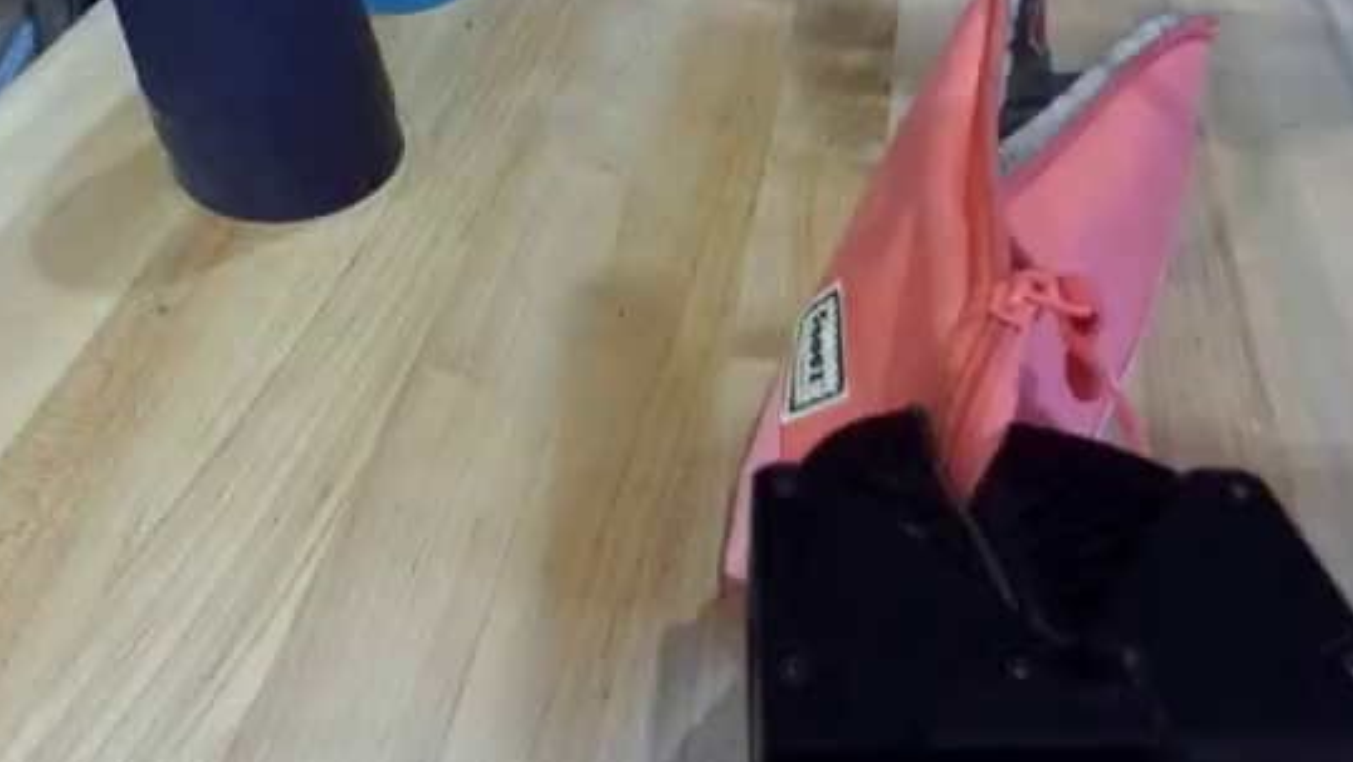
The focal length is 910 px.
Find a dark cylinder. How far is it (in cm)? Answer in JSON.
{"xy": [252, 46], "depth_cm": 26.2}
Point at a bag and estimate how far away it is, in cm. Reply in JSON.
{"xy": [974, 318], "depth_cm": 19.1}
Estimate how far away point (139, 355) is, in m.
0.266
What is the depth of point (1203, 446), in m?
0.292
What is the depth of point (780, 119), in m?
0.366
